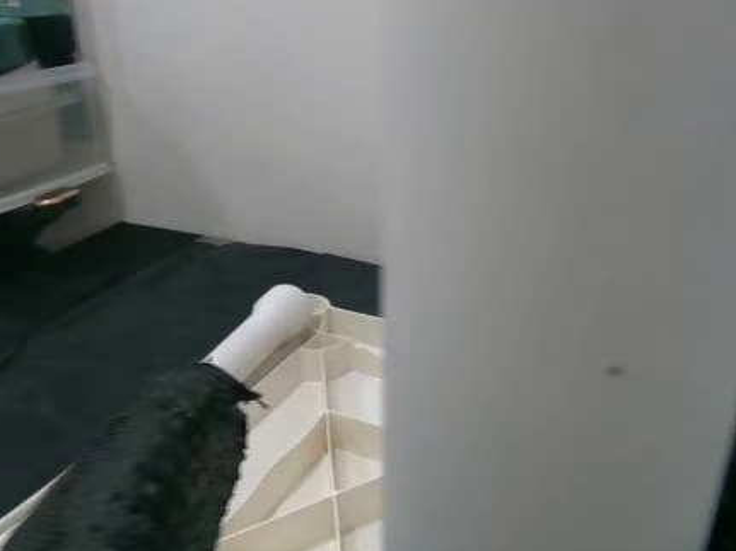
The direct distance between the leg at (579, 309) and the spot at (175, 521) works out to 45 millimetres.
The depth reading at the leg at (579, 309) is 55 millimetres.
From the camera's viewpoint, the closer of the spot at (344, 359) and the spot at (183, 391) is the spot at (183, 391).
